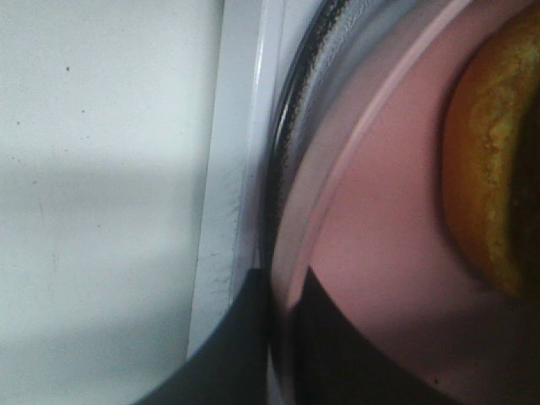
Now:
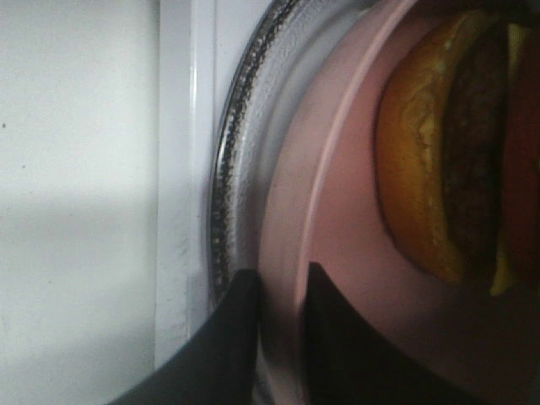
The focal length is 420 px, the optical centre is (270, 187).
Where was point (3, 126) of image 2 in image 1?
[67, 69]
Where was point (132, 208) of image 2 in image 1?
[179, 164]
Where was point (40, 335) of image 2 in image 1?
[85, 276]
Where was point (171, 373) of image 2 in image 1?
on the gripper
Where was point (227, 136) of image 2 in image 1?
[287, 97]
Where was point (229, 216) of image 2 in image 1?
[282, 178]
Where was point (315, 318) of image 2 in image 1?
on the gripper
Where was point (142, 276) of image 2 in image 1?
[183, 231]
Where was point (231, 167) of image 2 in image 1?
[288, 129]
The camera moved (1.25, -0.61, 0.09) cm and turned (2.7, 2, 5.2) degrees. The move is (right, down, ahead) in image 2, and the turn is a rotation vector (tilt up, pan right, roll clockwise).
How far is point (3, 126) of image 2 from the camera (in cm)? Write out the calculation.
In image 1: (67, 69)
Lens distortion: small
Without the rotation = (67, 69) rotated by (-2.7, -2, -5.2) degrees = (42, 108)
Parallax in x = 42 - 3 = 39 px
Pixels from centre = 42 - 270 = -228 px
Depth = (focal length * move right - pixels from centre * move ahead) / parallax = (420 * 1.25 - (-228) * 0.09) / 39 = (525 - (-20.52)) / 39 = 545.52 / 39 = 14.0 cm
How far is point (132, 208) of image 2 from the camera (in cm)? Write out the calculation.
In image 1: (179, 164)
Lens distortion: small
Without the rotation = (179, 164) rotated by (-2.7, -2, -5.2) degrees = (163, 193)
Parallax in x = 163 - 132 = 31 px
Pixels from centre = 163 - 270 = -107 px
Depth = (focal length * move right - pixels from centre * move ahead) / parallax = (420 * 1.25 - (-107) * 0.09) / 31 = (525 - (-9.63)) / 31 = 534.63 / 31 = 17.2 cm
